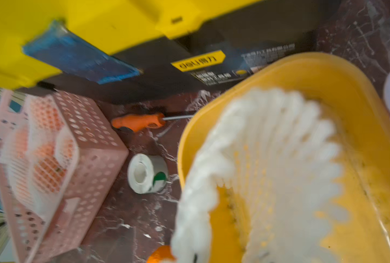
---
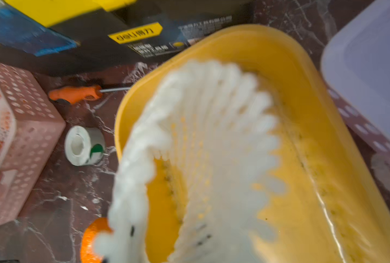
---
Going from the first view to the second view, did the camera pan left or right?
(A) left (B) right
B
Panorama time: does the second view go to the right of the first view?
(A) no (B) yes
B
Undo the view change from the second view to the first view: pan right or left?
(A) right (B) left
A
